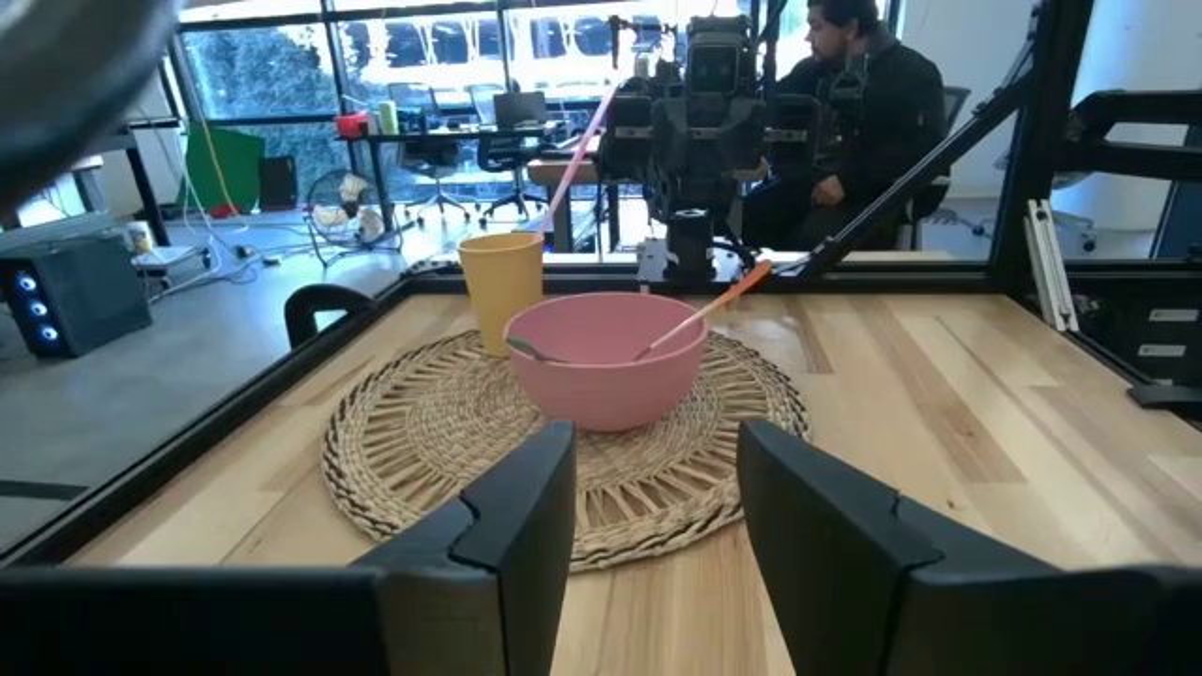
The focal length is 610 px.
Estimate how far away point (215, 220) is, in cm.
487.5
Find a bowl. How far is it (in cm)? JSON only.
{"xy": [611, 393], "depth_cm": 40.0}
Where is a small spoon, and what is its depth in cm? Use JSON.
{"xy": [519, 344], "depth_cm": 45.1}
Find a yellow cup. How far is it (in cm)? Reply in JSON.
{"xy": [498, 256], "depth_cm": 53.2}
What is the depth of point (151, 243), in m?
3.930
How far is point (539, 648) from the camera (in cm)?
7.7
